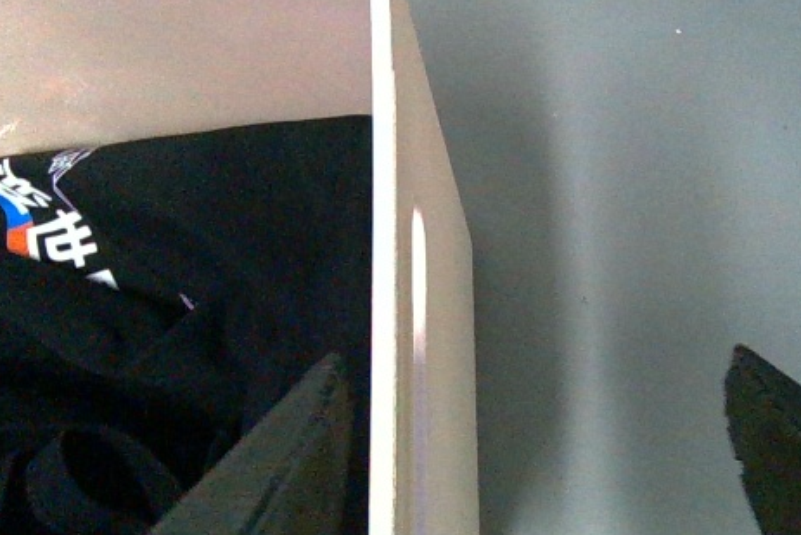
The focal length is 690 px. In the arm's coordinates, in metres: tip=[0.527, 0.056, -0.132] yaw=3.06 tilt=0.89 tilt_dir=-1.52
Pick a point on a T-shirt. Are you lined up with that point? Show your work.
T-shirt: at (121, 300)
Spot straight below the gripper: (553, 437)
Gap right in the image ≈ -0.177 m
Gap up in the image ≈ 0.050 m
Image right, in the arm's axes = (cos(yaw), sin(yaw)) = (cos(3.06), sin(3.06)) = (-0.997, 0.082)
Image up, in the arm's axes = (-sin(yaw), cos(yaw)) = (-0.082, -0.997)
Move = gap right * image right + gap up * image up = -0.177 * (-0.997, 0.082) + 0.050 * (-0.082, -0.997) = (0.172, -0.064) m
Goal = tip + move = (0.527, 0.056) + (0.172, -0.064) = (0.699, -0.008) m
Distance to move = sqrt(0.172^2 + (-0.064)^2) = 0.184 m
Lined up (within 0.02 m)? 0.184 >= 0.02, so no
